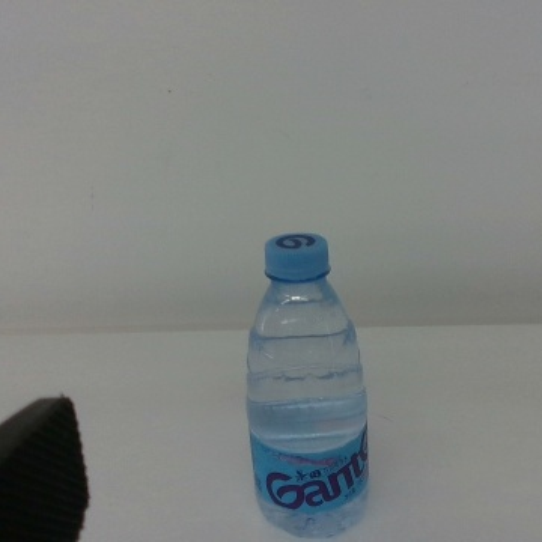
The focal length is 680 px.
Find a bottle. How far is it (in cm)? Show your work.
Location: (306, 389)
Endpoints: (248, 388), (362, 382)
Size in the image = √((362 − 248)² + (388 − 382)²) = 114 px
True size ≈ 5.8 cm
Depth = focal length × true size ÷ size in the image = 680 × 5.8 ÷ 114 = 34.6 cm
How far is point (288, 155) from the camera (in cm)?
60.5
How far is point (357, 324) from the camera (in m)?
0.67
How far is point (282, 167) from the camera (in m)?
0.61
